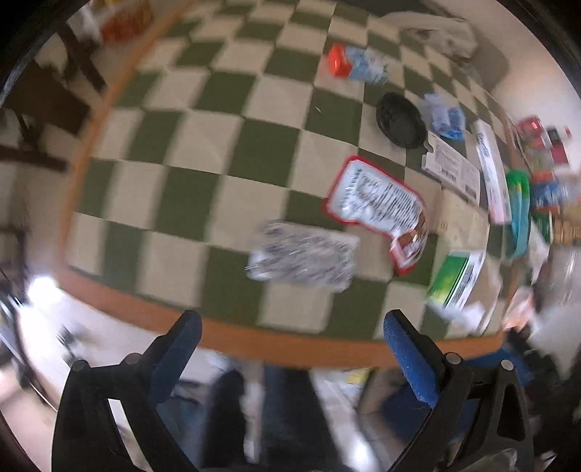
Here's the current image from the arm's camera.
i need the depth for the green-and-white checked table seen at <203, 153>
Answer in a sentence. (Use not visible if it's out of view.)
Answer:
That's 22.6 cm.
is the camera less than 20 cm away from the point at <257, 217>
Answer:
nope
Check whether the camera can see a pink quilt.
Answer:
nope
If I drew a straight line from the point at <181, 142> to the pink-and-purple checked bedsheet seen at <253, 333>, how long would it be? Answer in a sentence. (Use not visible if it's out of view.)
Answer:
not visible
